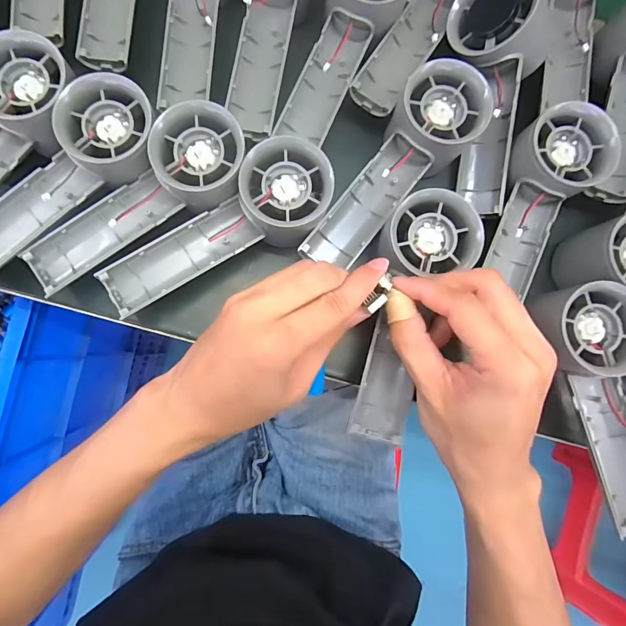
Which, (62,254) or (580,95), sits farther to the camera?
(580,95)

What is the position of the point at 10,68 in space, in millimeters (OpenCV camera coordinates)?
(-189, -152, 230)

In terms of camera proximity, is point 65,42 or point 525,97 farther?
point 525,97

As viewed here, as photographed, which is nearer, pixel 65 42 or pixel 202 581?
pixel 65 42

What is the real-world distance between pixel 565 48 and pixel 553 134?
0.311ft

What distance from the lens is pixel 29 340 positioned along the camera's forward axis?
0.391 metres

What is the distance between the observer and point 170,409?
0.225 m

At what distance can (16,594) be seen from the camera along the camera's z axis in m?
0.246

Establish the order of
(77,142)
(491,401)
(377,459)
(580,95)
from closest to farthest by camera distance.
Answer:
(491,401) < (77,142) < (580,95) < (377,459)

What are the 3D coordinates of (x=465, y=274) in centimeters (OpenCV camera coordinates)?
(8.4, -2.2, 22.0)

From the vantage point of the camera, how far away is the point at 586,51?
0.287 metres

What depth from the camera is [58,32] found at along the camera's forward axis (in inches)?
9.94

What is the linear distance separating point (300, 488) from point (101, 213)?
308 mm

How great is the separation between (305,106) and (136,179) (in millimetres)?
127

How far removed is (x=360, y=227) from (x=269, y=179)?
0.071 m

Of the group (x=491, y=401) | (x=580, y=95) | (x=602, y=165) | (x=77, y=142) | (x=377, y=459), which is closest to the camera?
(x=491, y=401)

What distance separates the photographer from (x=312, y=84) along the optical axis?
10.73 inches

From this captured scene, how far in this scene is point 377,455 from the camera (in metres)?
0.409

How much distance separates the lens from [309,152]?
0.790 feet

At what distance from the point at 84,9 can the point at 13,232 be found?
16.1cm

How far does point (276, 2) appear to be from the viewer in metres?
0.266

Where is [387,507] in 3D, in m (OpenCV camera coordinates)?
(0.077, 0.203, 0.423)

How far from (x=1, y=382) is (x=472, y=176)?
1.442 feet
